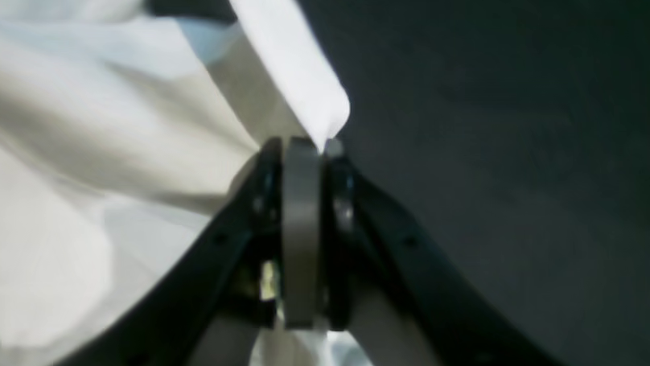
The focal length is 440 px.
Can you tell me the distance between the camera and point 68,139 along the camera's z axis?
6.65 inches

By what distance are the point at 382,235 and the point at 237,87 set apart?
120mm

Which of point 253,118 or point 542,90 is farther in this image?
point 542,90

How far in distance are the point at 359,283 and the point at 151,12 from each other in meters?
0.157

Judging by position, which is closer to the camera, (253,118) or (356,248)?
(356,248)

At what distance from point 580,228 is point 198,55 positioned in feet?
0.768

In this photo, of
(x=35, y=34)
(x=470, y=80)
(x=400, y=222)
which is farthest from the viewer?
(x=470, y=80)

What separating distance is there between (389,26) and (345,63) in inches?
1.18

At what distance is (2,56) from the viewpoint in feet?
0.517

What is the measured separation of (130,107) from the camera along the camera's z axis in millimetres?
170

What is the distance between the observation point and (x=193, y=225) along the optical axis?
7.75 inches

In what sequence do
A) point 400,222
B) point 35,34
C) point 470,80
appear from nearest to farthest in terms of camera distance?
1. point 400,222
2. point 35,34
3. point 470,80

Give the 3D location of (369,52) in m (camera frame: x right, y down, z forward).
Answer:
(0.022, -0.064, 0.224)

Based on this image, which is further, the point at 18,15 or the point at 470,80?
the point at 470,80

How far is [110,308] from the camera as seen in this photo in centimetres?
19.2

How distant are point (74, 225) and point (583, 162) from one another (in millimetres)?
274

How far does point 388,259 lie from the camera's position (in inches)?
3.03

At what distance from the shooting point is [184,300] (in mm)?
66

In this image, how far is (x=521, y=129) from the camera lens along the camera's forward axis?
0.250 meters

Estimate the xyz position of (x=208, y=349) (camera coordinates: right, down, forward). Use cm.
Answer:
(-1.8, 2.5, 6.5)

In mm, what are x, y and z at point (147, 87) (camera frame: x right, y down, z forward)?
(-70, -38, 174)

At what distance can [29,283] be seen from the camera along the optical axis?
0.606 feet
